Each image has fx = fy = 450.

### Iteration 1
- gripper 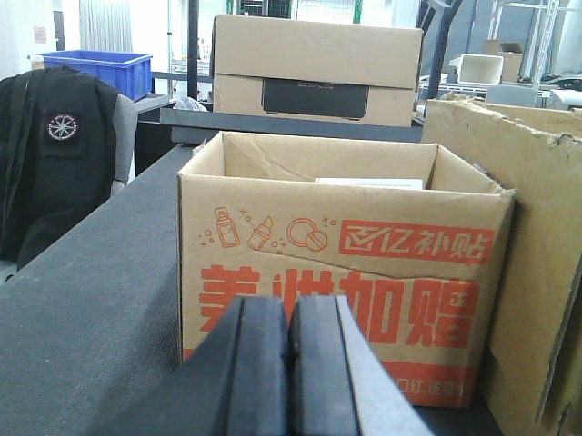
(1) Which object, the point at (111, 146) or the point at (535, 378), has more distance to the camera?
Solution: the point at (111, 146)

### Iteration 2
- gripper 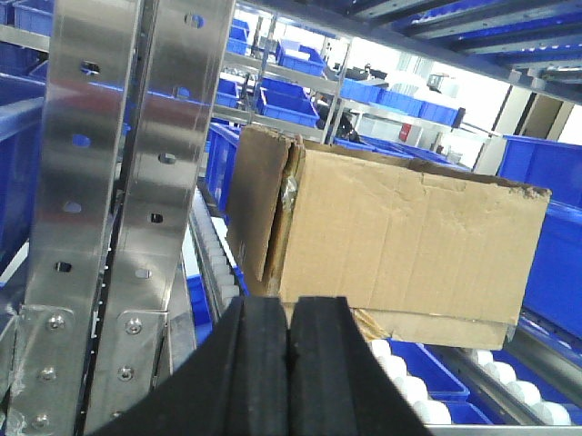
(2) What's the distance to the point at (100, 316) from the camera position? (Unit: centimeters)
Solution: 38 cm
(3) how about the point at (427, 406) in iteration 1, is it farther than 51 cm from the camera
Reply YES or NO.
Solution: NO
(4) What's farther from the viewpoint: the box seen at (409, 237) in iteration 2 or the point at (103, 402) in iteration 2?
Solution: the box seen at (409, 237) in iteration 2
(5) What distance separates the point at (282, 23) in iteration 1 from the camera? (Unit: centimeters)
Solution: 97 cm
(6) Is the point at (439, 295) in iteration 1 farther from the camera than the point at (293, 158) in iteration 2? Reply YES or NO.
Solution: NO
